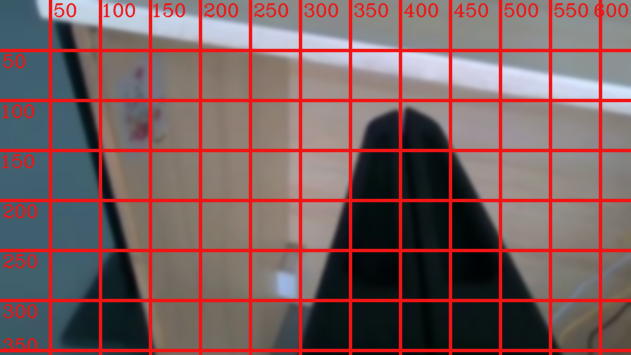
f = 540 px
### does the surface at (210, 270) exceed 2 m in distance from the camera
no

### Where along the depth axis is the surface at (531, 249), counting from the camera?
around 1.014 m

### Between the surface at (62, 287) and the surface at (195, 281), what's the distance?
around 0.782 m

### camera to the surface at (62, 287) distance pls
around 1.294 m

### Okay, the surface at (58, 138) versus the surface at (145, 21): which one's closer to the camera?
the surface at (145, 21)

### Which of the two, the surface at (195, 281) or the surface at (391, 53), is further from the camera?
the surface at (195, 281)

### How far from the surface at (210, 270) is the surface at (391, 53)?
around 0.496 m

